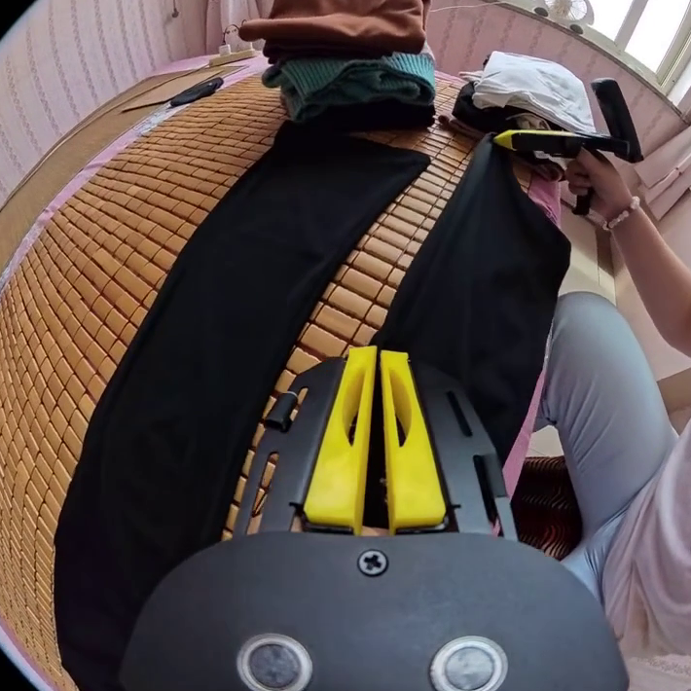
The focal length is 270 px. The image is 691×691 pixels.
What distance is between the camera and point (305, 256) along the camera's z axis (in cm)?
35.8

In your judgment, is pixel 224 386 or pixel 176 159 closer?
pixel 224 386

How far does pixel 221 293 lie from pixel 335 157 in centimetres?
33.0

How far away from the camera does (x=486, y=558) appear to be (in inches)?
1.66

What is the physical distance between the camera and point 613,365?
0.305 metres

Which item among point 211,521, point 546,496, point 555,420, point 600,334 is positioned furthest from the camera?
point 546,496

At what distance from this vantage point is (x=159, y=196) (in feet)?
1.455

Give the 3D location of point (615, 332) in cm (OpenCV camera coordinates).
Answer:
(44.6, -2.4, 31.2)

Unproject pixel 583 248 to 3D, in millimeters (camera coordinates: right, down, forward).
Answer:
(1531, -652, 1282)

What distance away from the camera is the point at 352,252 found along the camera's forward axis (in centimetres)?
36.6

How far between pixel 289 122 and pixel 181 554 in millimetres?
750

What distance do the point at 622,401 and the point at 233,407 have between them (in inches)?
22.61

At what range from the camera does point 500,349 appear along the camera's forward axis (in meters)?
0.291

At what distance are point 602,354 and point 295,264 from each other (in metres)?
0.499

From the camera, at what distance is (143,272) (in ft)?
1.228

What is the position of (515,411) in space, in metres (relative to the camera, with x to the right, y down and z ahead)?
(0.192, 0.076, 0.267)

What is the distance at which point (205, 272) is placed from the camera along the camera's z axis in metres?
0.355

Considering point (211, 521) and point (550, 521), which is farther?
point (550, 521)

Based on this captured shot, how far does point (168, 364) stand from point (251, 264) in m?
0.169

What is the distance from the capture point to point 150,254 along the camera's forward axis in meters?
0.387

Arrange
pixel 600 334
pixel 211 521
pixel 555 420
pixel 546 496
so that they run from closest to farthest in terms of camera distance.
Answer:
pixel 211 521, pixel 600 334, pixel 555 420, pixel 546 496

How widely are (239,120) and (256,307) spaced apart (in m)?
0.615

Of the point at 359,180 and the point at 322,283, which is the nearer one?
the point at 322,283
